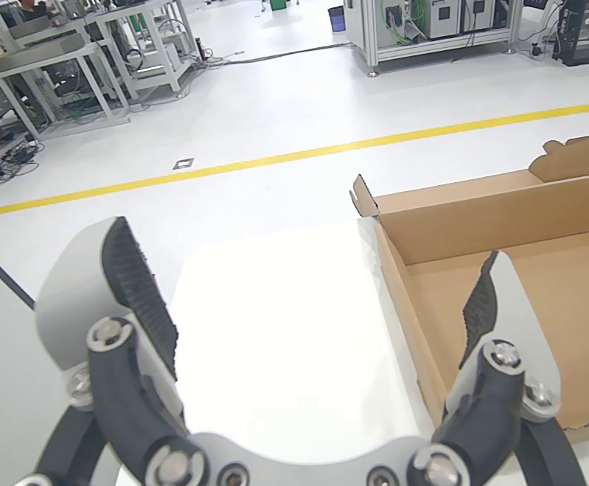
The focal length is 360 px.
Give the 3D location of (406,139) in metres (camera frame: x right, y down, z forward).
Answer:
(0.648, -0.601, 2.000)

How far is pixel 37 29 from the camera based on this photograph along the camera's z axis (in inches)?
135.00

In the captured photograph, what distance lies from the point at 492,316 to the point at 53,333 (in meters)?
0.114

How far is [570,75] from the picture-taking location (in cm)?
223.5

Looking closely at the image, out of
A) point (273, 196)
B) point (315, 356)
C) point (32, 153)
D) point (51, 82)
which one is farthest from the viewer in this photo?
point (51, 82)

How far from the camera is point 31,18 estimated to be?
3.623 metres

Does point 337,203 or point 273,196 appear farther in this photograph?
point 273,196

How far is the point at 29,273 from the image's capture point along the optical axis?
5.819 feet

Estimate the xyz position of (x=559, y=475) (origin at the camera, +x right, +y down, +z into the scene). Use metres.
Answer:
(0.053, 0.047, 0.066)

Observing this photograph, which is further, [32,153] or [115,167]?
[32,153]

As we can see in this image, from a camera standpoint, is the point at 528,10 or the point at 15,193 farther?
the point at 528,10

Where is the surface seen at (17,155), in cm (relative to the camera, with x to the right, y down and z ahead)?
(-244.3, -77.0, 306.4)

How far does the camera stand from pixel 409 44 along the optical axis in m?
2.813

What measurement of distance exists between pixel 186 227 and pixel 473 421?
182.9 centimetres

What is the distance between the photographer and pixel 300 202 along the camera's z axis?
69.77 inches

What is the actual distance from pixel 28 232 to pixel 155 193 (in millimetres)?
787

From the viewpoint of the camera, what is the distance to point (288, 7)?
231.85 inches

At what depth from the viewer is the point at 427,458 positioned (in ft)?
0.192

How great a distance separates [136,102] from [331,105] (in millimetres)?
2197

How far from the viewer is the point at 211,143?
2471mm

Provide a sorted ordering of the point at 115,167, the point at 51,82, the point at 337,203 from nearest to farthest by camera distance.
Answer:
the point at 337,203, the point at 115,167, the point at 51,82

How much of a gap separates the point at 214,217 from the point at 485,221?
156.3 cm

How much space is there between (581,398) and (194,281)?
40.8cm
